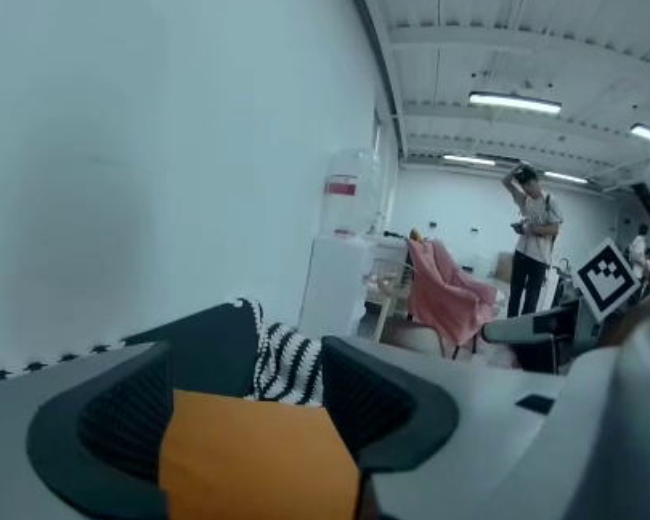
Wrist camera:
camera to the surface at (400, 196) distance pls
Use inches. The surface at (400, 196) appears at a camera distance of 255.3 in.
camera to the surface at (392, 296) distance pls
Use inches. The surface at (392, 296) appears at a camera distance of 45.2 in.
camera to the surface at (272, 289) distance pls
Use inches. The surface at (272, 289) appears at a camera distance of 38.0 in.
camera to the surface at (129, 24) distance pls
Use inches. The surface at (129, 24) appears at a camera distance of 8.5 in.
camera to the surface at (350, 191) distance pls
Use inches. The surface at (350, 191) appears at a camera distance of 47.6 in.
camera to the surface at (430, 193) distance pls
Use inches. The surface at (430, 193) appears at a camera distance of 245.4 in.
